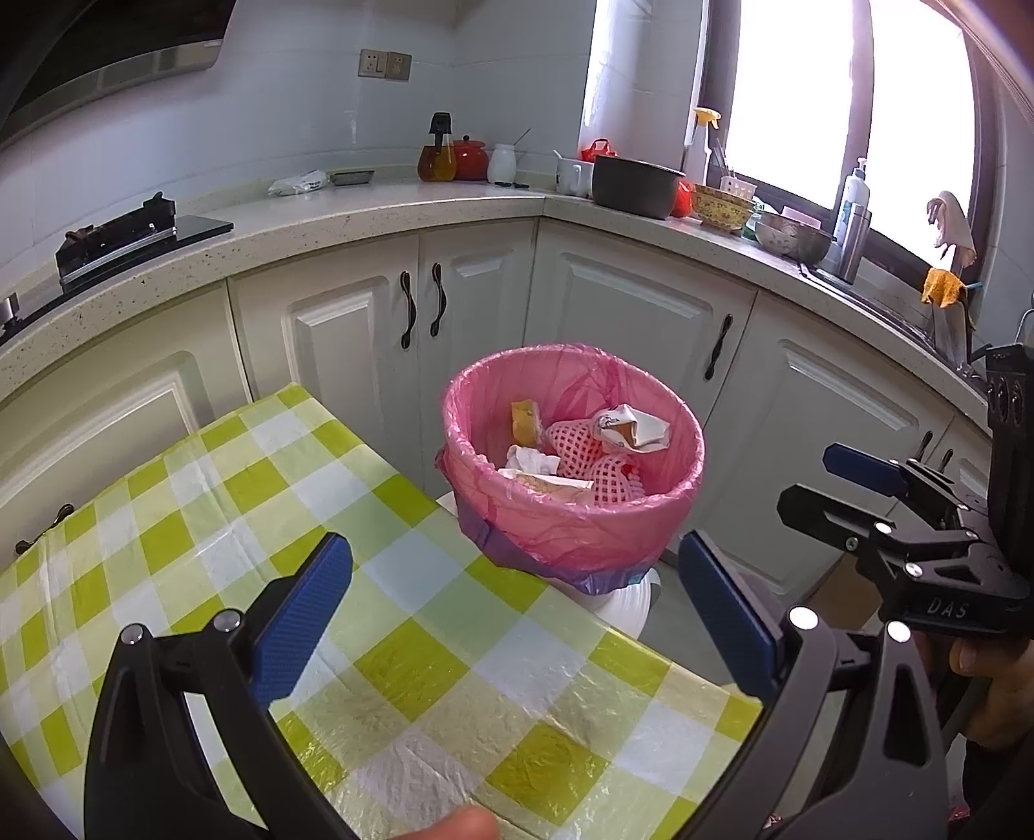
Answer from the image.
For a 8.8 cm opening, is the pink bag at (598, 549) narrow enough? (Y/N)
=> N.
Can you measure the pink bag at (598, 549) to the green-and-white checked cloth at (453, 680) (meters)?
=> About 0.143 m.
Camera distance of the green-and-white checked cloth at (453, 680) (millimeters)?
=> About 221 mm.
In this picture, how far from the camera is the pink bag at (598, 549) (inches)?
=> About 11.3 in.
